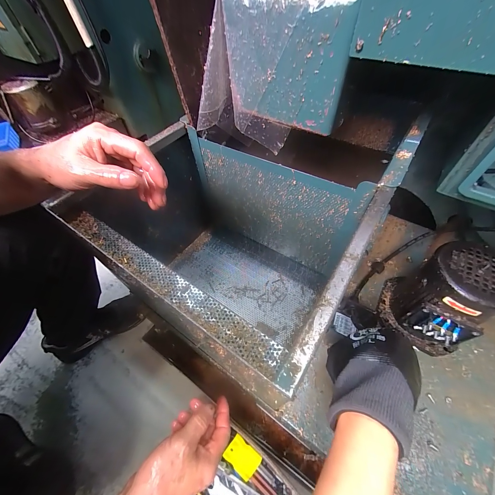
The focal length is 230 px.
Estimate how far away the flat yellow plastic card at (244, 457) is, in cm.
47.0
